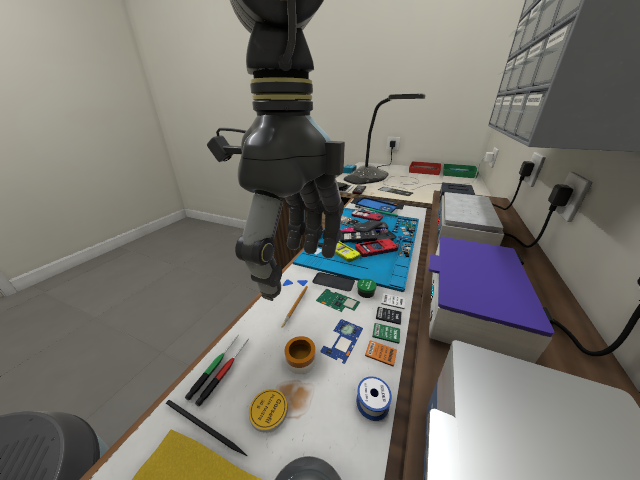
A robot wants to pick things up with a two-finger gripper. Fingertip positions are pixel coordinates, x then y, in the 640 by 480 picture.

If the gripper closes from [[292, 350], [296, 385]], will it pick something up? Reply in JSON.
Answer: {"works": false, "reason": "finger_hits_object"}

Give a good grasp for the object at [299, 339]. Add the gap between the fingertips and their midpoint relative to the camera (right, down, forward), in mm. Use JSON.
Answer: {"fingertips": [[279, 360], [321, 354]], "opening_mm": 73, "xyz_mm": [-33, 201, 420]}

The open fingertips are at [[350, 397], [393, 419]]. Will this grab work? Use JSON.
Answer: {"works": true}

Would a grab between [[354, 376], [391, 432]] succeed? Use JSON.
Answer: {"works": true}

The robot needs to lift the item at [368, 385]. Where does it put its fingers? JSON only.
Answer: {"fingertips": [[350, 392], [397, 409]]}

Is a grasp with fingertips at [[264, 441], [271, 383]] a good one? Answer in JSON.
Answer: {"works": true}

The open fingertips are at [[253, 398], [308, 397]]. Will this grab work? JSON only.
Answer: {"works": false, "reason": "slips"}

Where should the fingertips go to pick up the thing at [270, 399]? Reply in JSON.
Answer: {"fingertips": [[241, 421], [294, 399]]}

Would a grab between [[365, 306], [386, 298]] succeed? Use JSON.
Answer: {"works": false, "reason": "misses"}

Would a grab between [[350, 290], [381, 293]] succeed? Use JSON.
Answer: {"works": true}

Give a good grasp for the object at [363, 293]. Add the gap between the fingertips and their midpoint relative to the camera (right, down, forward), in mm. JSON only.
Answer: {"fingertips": [[352, 289], [379, 293]], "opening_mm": 64, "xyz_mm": [106, 119, 569]}

